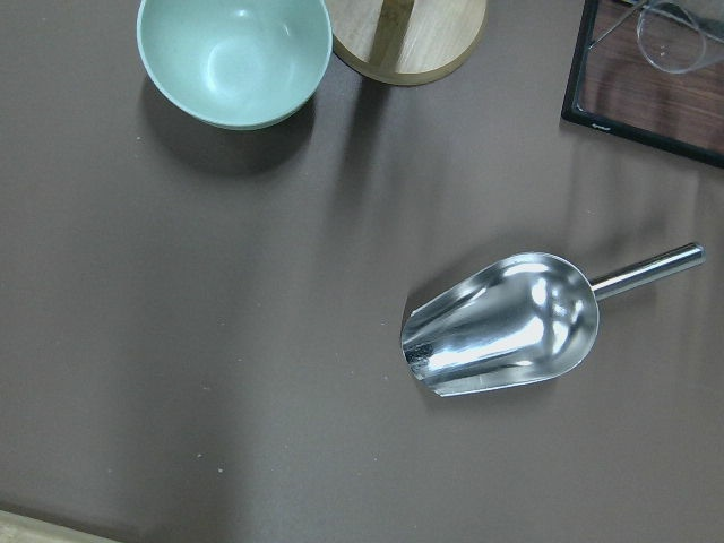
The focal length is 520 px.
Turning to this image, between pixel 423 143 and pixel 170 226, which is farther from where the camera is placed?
pixel 423 143

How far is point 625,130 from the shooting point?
17.85 inches

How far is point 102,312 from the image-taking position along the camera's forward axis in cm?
39.0

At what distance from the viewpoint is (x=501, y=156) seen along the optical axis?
0.444 metres

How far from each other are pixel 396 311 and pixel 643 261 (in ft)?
0.650

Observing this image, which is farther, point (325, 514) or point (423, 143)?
point (423, 143)

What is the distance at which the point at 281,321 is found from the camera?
407mm

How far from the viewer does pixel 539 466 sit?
424mm

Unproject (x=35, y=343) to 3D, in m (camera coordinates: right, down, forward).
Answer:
(-0.240, 0.054, 0.382)

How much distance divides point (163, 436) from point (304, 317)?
0.446 ft

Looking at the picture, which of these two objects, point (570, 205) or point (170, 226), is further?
point (570, 205)

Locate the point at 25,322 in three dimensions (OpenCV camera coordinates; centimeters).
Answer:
(-24.8, 3.9, 38.3)

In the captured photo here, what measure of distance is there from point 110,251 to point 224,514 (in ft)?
0.704

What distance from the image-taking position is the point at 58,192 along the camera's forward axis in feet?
1.290

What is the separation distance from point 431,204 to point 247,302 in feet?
0.553

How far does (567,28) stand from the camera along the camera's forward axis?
0.462 meters

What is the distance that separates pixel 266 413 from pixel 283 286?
98 mm

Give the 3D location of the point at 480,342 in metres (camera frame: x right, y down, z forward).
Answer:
(0.091, 0.056, 0.407)

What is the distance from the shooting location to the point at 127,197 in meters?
0.400

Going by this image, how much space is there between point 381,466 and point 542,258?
204 millimetres

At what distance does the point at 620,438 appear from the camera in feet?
1.429
